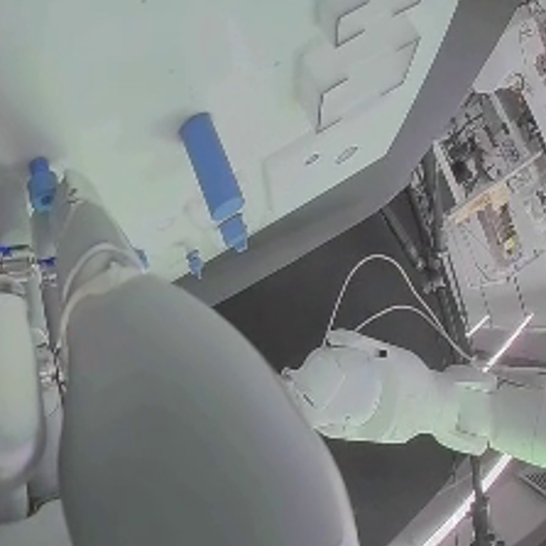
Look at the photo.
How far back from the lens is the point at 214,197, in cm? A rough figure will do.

14

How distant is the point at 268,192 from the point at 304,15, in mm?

167

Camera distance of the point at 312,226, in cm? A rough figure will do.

59

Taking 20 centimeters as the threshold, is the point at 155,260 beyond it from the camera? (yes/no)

yes

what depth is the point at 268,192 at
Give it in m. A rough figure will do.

0.30

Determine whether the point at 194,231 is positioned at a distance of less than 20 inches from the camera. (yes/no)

yes

